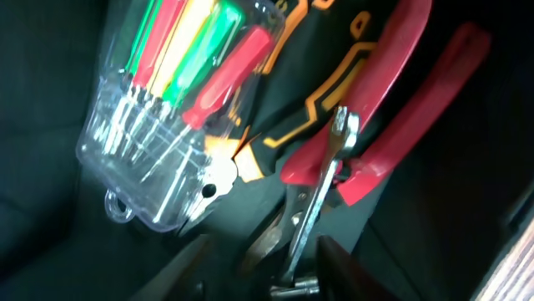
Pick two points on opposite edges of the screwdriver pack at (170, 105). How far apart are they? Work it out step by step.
Physical span ~ 7.6 cm
Opposite edges: (97, 88), (239, 122)
Span in the image = sqrt((239 - 97)**2 + (122 - 88)**2) = 146 px
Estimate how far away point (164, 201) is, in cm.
13.1
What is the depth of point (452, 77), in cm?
11.1
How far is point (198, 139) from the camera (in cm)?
12.7
